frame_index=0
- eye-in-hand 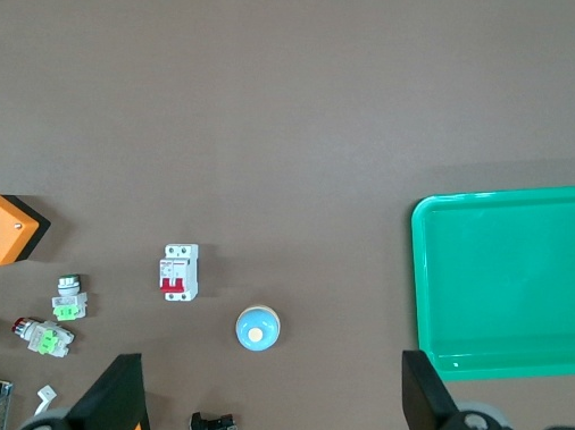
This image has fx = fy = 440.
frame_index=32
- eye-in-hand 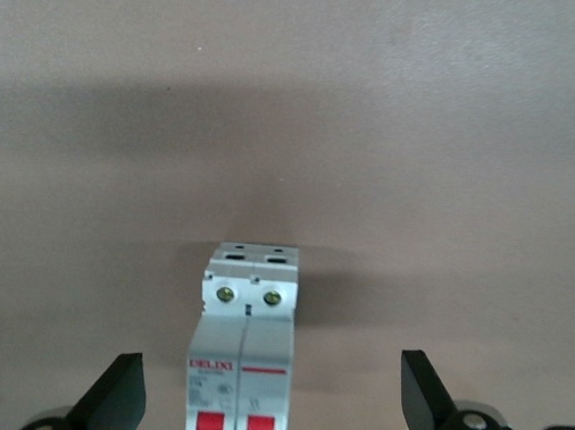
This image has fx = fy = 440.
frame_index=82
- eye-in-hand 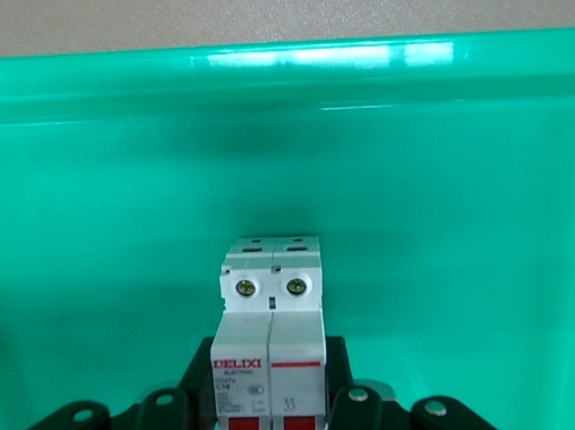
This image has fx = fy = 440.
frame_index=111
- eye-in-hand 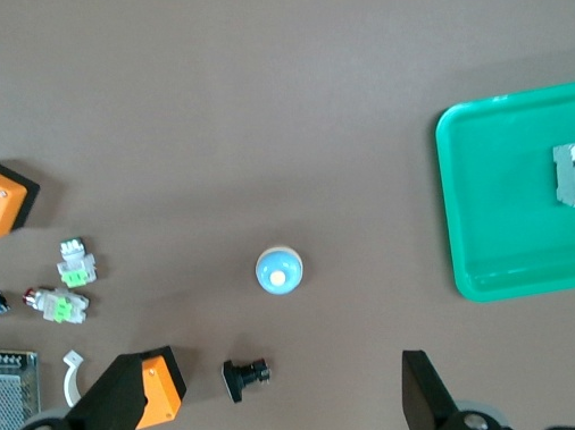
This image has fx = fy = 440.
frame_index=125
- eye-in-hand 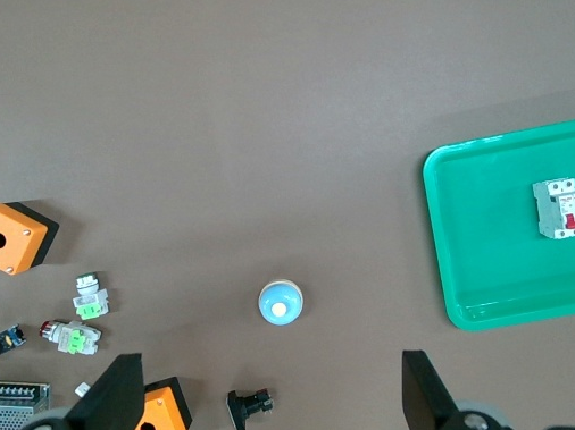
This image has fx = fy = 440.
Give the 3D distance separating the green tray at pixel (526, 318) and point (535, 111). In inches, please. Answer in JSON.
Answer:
{"result_in": 11.4}
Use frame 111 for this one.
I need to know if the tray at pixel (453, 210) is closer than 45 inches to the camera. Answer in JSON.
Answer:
{"result": true}
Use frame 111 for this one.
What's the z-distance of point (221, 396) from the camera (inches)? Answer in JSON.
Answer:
{"result_in": 26.1}
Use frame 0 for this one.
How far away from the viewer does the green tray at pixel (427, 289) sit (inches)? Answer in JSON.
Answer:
{"result_in": 24.5}
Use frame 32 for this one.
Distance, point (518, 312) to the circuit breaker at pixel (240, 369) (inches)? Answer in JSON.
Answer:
{"result_in": 5.5}
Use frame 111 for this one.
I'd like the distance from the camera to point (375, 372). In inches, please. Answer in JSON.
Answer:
{"result_in": 25.2}
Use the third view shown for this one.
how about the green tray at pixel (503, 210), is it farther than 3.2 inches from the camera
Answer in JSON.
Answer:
{"result": true}
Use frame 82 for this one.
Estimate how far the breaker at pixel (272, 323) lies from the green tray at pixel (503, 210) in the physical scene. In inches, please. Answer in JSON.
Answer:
{"result_in": 4.4}
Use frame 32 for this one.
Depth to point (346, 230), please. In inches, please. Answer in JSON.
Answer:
{"result_in": 7.9}
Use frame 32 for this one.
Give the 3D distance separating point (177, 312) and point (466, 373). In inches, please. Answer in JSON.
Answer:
{"result_in": 5.7}
